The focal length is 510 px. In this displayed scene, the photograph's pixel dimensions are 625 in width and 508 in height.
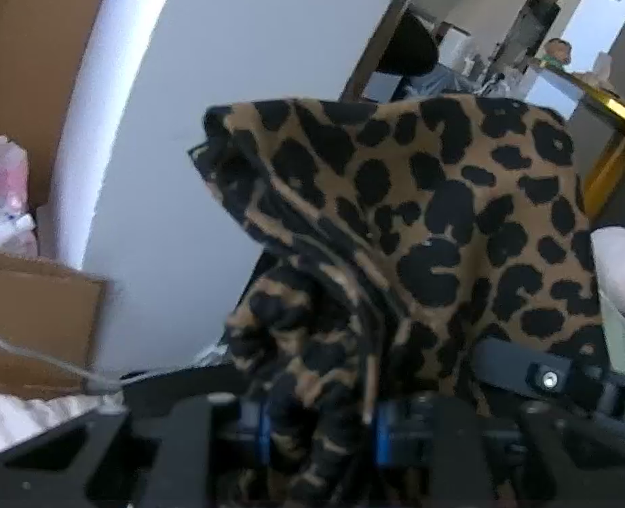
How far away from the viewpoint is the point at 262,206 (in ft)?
0.38

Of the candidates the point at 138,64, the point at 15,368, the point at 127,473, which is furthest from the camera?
the point at 15,368

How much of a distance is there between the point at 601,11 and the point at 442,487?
2219mm

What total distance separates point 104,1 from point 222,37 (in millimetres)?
304

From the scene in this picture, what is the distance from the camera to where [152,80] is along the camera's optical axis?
0.44 m

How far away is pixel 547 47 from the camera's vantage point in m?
0.91

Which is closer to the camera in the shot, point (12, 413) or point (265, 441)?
point (265, 441)

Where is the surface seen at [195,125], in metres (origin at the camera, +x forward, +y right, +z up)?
(0.490, -0.121, 0.132)

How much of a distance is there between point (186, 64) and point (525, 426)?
17.75 inches

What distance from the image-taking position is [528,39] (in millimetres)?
2722

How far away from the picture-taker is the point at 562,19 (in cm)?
249.7

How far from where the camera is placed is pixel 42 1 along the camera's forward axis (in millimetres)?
573

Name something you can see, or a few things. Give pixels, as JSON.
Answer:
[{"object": "leopard-print garment", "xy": [413, 212]}]

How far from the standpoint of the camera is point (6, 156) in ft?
2.00

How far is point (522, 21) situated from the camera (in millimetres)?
2739

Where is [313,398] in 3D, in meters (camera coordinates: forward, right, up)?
(0.106, 0.000, -0.032)

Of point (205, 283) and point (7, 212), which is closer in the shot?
point (7, 212)

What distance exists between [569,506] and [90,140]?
0.59 m
